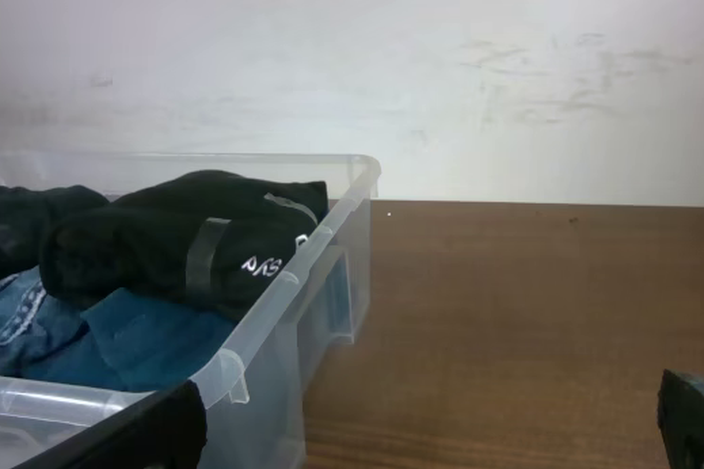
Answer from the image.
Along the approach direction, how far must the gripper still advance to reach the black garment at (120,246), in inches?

5 inches.

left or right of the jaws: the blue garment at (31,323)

Left.

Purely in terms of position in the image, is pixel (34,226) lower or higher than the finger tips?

Higher.

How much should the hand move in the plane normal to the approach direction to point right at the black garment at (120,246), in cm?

16 centimeters left, 3 centimeters down.

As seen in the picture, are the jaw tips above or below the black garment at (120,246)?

Below.

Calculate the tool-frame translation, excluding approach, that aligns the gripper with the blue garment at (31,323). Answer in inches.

8 inches left, 3 inches down.

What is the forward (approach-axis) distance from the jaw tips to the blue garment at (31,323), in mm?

127 millimeters.

